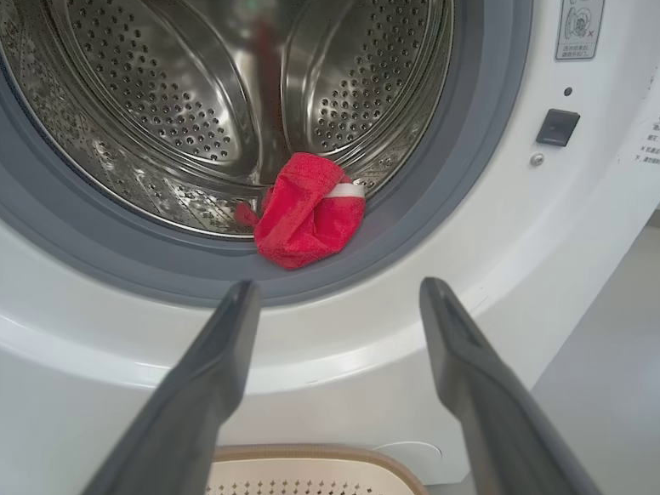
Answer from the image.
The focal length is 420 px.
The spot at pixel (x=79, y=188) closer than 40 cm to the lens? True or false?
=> true
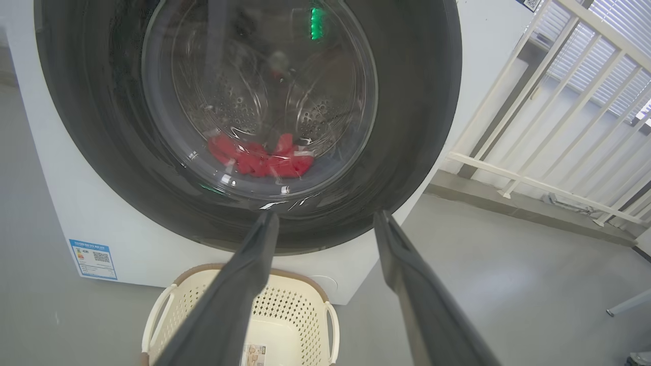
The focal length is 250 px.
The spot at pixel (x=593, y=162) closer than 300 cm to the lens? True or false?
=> true
